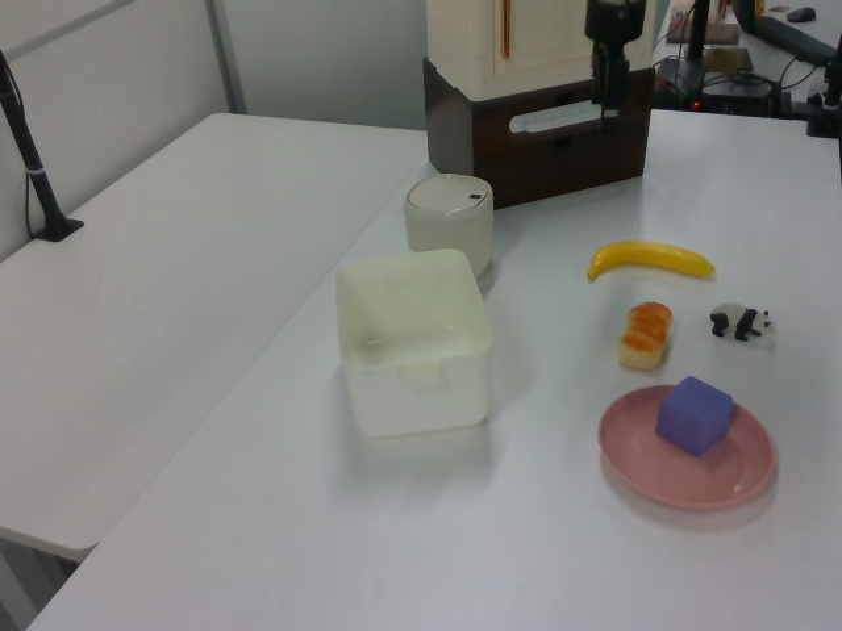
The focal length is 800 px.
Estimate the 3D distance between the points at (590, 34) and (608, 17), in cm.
3.6
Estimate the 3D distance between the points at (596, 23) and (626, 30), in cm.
4.0
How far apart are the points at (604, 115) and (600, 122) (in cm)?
1.7
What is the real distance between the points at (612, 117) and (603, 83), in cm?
4.7
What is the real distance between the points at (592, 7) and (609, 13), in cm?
2.6
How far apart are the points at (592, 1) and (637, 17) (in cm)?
6.1
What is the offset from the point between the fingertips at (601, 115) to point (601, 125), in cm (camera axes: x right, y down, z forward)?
-1.0, 2.5, -4.2
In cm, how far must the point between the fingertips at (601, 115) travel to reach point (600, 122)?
5.1
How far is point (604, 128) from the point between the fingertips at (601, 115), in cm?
5.5
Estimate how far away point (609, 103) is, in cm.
104.5
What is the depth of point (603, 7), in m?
1.014
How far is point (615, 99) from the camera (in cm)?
104.5
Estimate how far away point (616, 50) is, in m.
1.037
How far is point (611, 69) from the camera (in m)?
1.021
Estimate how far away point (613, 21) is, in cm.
101.5
